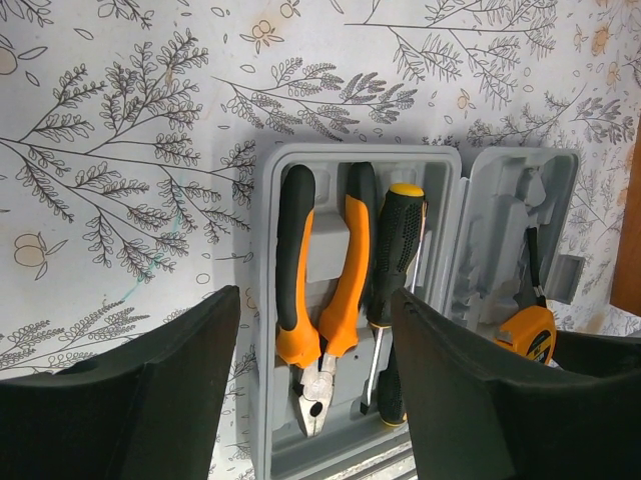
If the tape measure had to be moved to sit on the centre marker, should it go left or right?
left

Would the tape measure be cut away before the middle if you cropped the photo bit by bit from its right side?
yes

